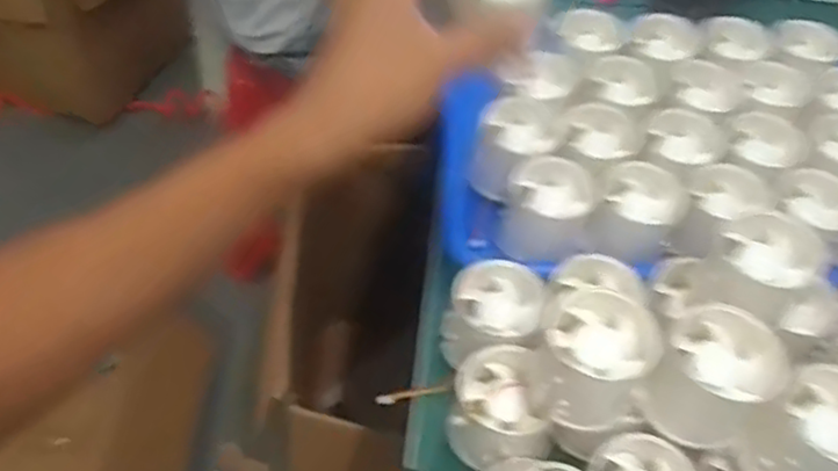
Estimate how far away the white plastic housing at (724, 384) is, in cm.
39.3
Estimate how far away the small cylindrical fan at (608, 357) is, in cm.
39.7
